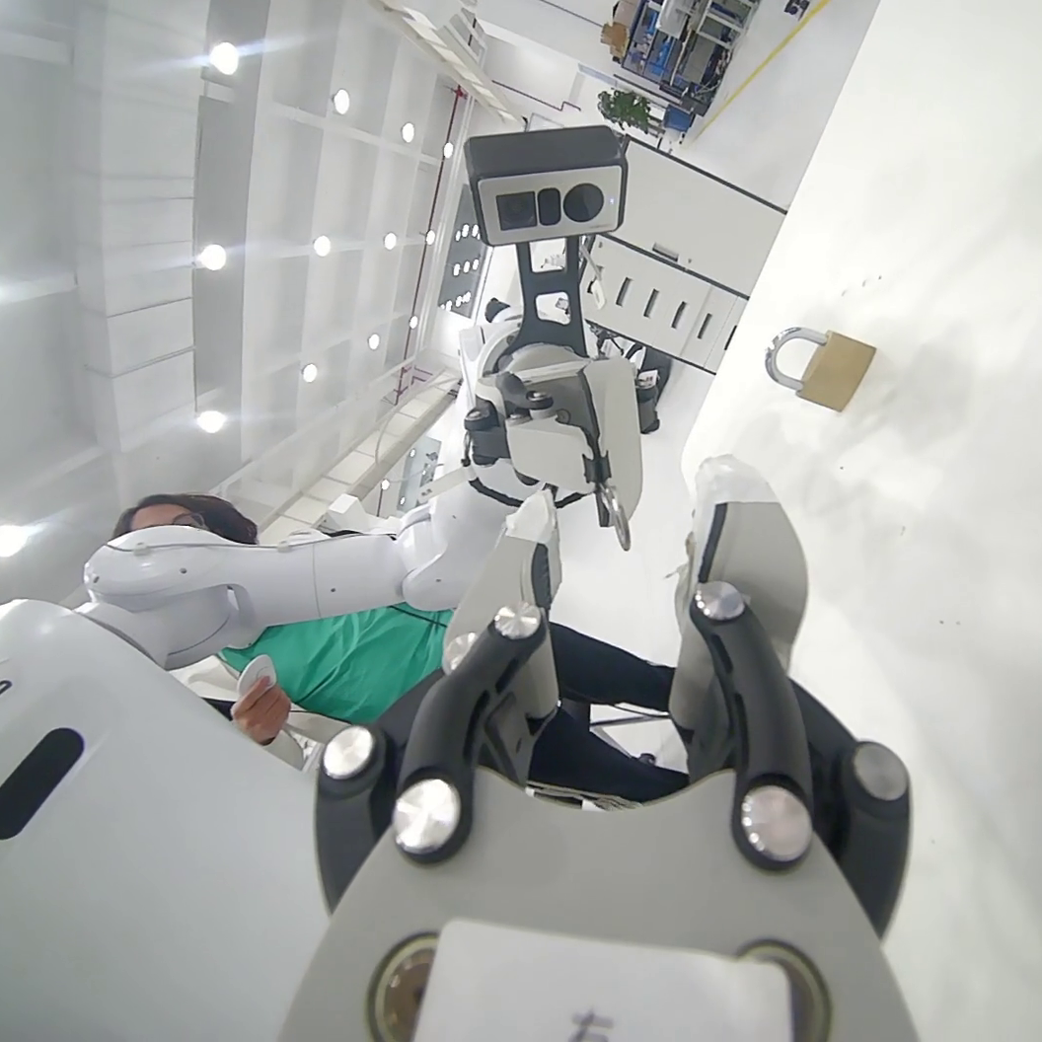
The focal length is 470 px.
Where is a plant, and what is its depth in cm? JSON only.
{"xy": [622, 107], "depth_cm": 502.6}
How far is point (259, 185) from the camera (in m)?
3.422
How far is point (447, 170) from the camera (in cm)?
565.2
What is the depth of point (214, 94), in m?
2.785
